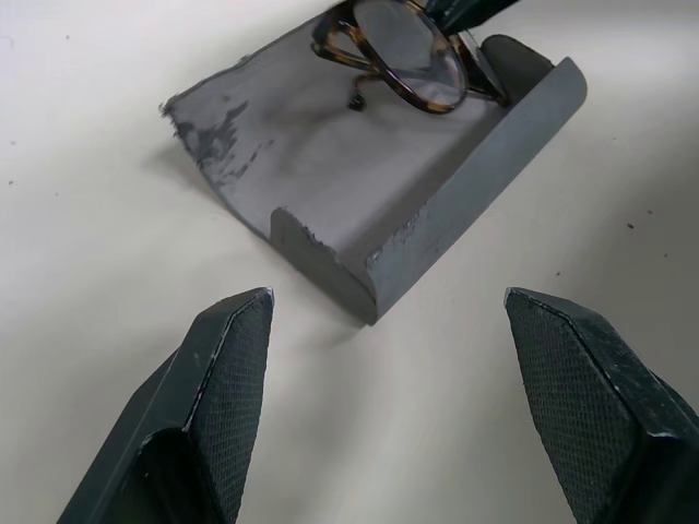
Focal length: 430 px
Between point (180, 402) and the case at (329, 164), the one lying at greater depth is the case at (329, 164).
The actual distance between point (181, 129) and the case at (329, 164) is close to 0.066 meters.
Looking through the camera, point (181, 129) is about 0.173 meters away.
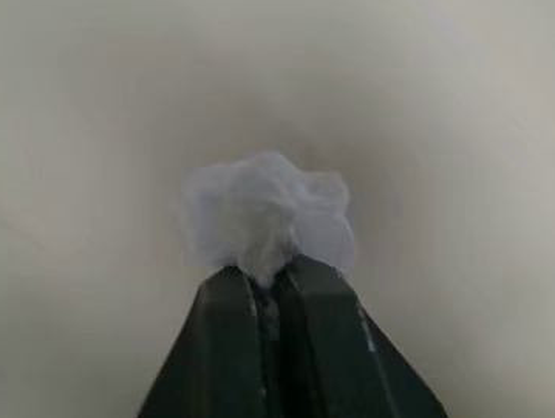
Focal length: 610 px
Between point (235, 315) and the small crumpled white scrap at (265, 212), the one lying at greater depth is the small crumpled white scrap at (265, 212).
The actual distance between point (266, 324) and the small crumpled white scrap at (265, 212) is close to 0.018 meters.
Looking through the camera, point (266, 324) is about 0.081 meters away.
